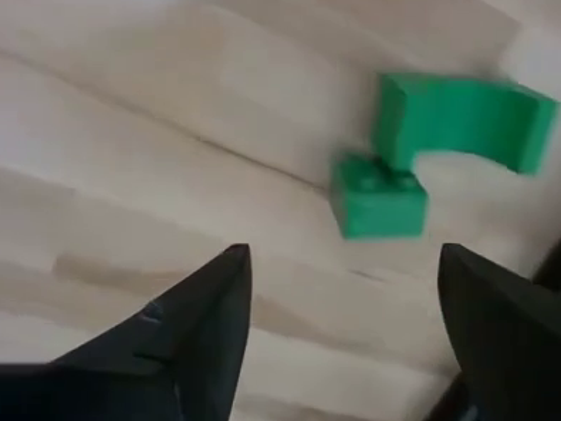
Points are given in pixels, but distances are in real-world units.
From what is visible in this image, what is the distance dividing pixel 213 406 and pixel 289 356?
0.189 metres

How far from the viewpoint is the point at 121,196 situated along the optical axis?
20.7 cm

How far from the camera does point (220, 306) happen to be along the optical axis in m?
0.079

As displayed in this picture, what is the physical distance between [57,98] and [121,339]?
0.491ft

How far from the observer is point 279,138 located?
0.199 m

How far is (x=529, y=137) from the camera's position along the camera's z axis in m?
0.178

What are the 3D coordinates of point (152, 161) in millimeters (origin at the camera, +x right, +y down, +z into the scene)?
(-54, -21, 200)

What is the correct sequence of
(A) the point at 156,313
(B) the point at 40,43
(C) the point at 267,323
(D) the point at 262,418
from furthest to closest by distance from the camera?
1. (D) the point at 262,418
2. (C) the point at 267,323
3. (B) the point at 40,43
4. (A) the point at 156,313

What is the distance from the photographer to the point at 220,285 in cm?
8.3

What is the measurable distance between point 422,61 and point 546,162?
8.3 cm

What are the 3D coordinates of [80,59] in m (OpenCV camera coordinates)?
(-0.076, -0.058, 0.178)

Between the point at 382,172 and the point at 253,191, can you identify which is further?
the point at 253,191

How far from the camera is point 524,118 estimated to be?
17.6 centimetres

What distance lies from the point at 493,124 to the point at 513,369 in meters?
0.132

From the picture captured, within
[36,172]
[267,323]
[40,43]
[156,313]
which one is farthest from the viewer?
[267,323]

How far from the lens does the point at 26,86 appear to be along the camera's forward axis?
18.2cm

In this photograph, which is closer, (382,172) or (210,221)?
(382,172)

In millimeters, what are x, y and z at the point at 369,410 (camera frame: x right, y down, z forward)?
(55, 123, 286)

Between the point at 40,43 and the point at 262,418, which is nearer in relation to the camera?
the point at 40,43

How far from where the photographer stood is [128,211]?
21.1cm

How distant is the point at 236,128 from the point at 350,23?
6.3cm

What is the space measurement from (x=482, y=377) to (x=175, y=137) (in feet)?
0.494

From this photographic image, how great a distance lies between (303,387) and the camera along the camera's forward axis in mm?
272
